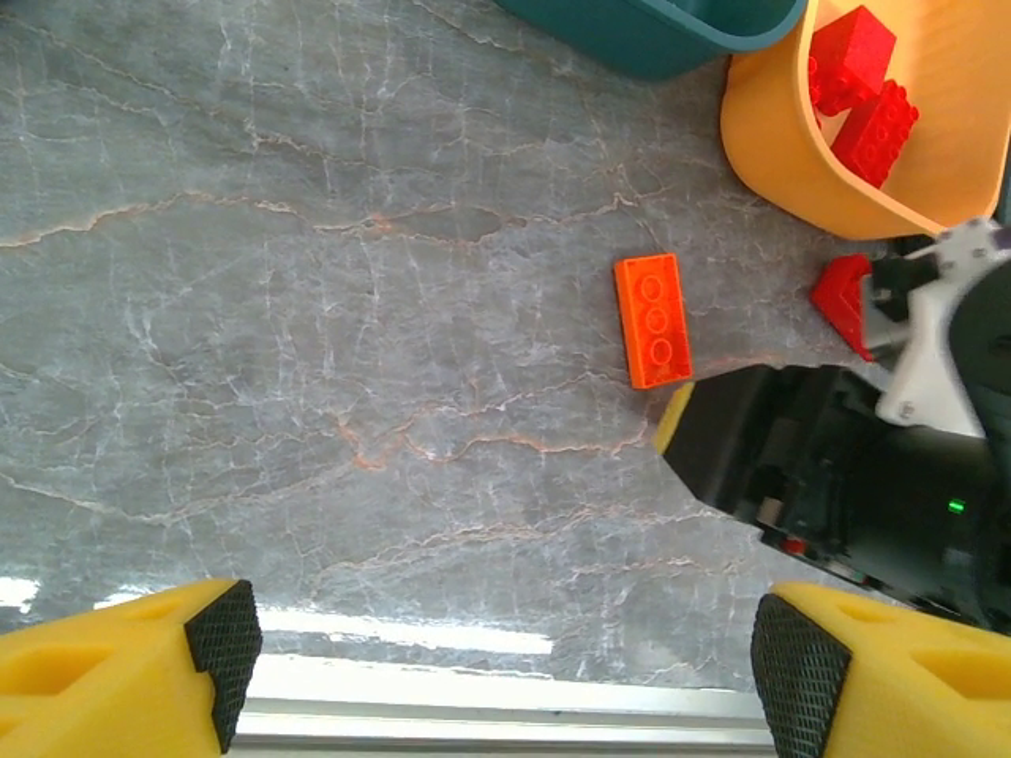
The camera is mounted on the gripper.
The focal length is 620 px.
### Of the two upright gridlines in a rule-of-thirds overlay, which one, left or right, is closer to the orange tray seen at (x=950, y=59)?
Right

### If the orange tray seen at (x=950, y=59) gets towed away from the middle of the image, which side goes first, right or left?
Right

